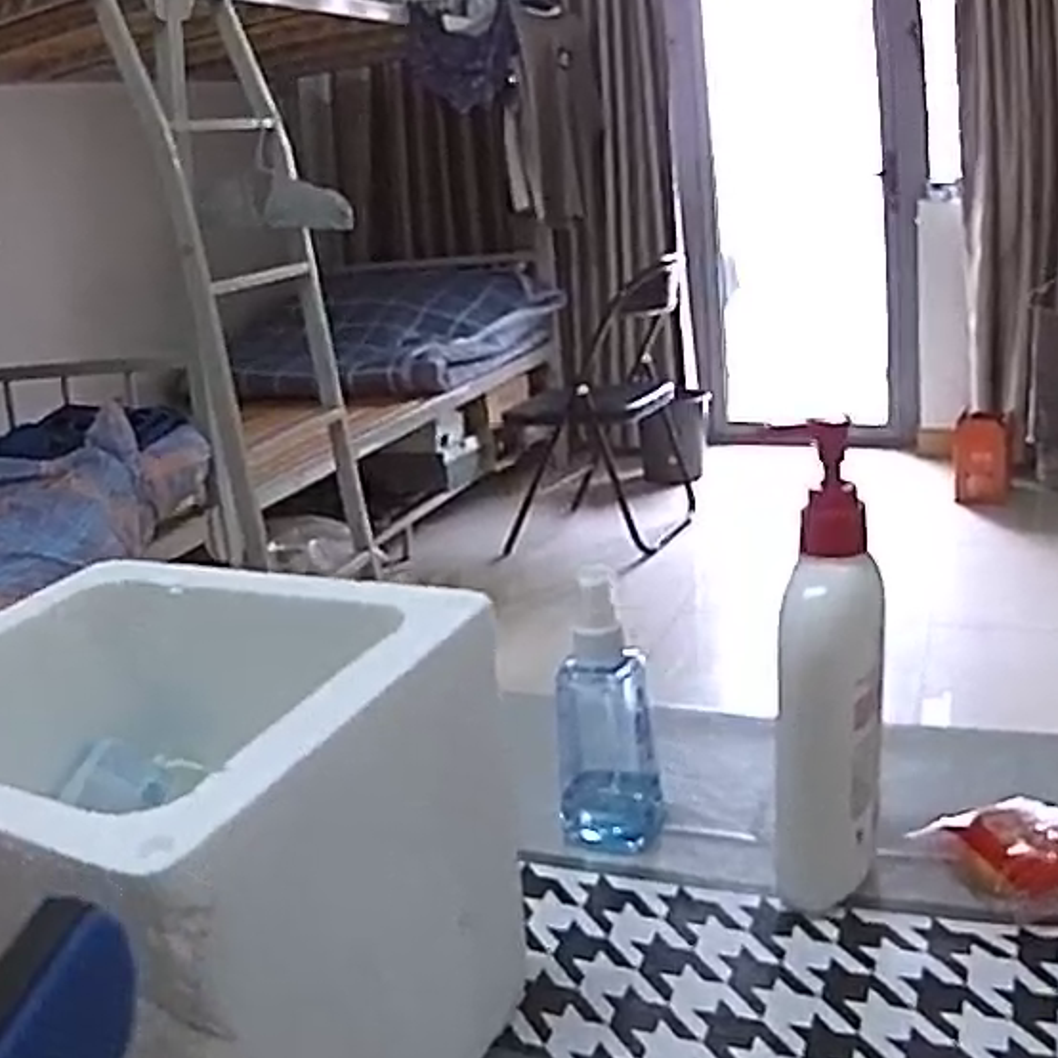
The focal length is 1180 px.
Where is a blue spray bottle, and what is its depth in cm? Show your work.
Location: (608, 738)
Endpoints: (599, 573), (614, 853)
Size in pixels = sqrt((614 - 599)**2 + (853 - 573)**2) = 280 px
Actual size ~ 12.9 cm
Distance = focal length * actual size / size in pixels = 1180 * 12.9 / 280 = 54.4 cm
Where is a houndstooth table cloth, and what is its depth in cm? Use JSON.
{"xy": [804, 1053], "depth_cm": 38.8}
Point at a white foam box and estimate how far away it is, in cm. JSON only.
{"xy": [212, 900], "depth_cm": 24.9}
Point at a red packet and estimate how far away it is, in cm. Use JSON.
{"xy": [1034, 852], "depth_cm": 45.0}
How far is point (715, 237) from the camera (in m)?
4.000
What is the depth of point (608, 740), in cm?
51.2
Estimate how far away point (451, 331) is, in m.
3.445
